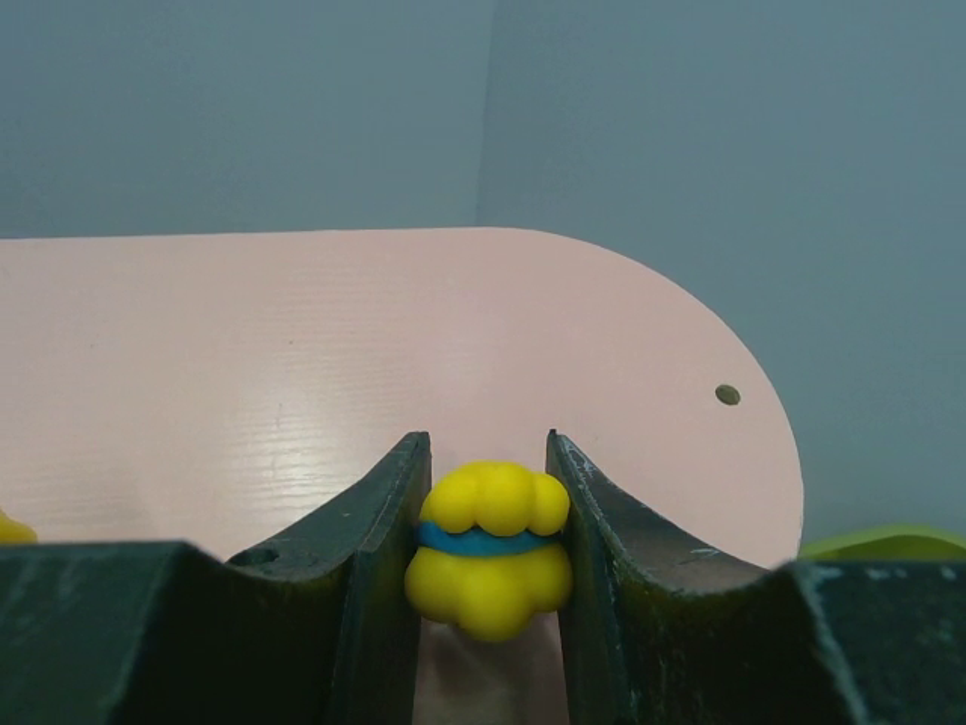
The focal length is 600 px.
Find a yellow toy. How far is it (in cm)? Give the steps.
Location: (491, 567)
Edge pixels: (489, 462), (489, 641)
Apparent span = 641 - 462 = 179 px
True span ~ 3.0 cm
Depth = focal length * true span / apparent span = 600 * 3.0 / 179 = 10.1 cm
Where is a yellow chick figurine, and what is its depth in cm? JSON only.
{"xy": [15, 532], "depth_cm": 11.1}
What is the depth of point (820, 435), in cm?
45.8
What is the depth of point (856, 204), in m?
0.36
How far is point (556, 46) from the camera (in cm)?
50.5
